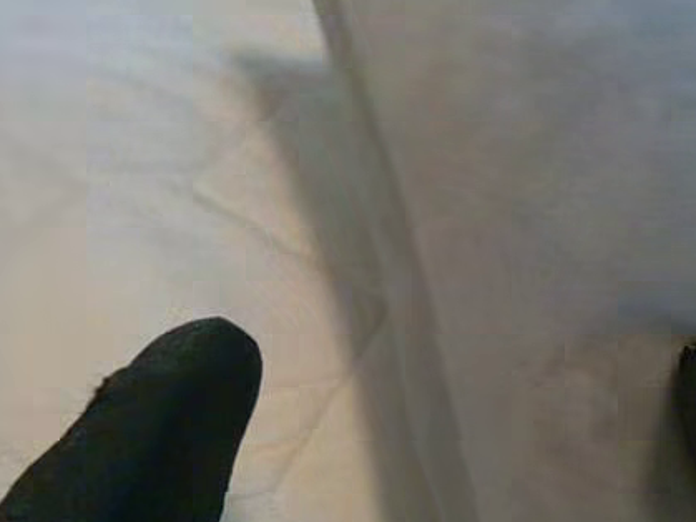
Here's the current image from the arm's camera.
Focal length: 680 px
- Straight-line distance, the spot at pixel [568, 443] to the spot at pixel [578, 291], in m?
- 0.025 m
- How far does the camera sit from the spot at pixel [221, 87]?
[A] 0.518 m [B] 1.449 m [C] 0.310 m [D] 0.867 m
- [C]
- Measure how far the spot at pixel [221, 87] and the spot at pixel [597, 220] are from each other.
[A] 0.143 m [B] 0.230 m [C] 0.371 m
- [B]
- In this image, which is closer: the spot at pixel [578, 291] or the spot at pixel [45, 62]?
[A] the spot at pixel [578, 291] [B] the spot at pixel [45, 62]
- [A]
